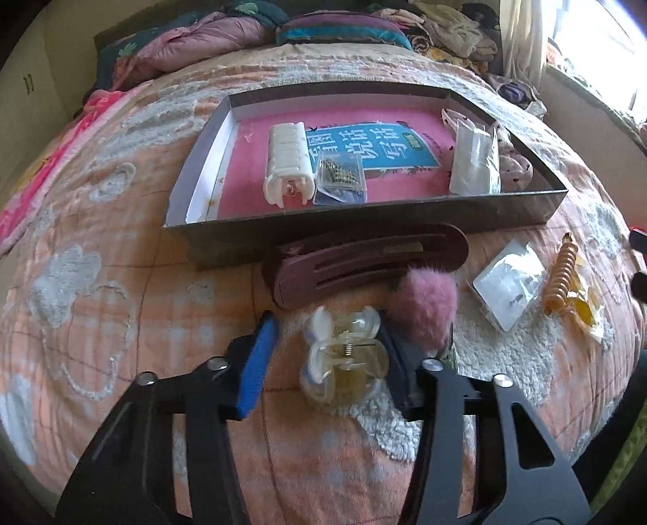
Give the 3D distance separating the point at column 466, row 409 and the point at column 252, row 398. In centimetres, please. Tell me briefly. roughly 7.3 centimetres
Give the 3D distance separating the point at column 451, row 433 and the point at column 511, row 135. In centimetres, please. Tell me briefly. roughly 27.8 centimetres
Give the 3D distance separating the point at column 517, row 356 and the point at column 198, row 85. In centimetres, please. Tell me briefly. roughly 63.7 centimetres
i need the depth for the point at column 423, row 411
In centimetres, please. Tell me briefly. It's roughly 6.1 centimetres from the lens.
Is the point at column 451, row 433 located more distant from the camera compared to the point at column 511, row 135? No.
At what distance from the camera does the point at column 517, row 356 appear? In centimetres, please. Tell me briefly. Close to 10.8 centimetres.
How much distance separates the camera from the point at column 198, row 85? In centimetres, please. Tell me briefly. Roughly 38.8 centimetres from the viewpoint.
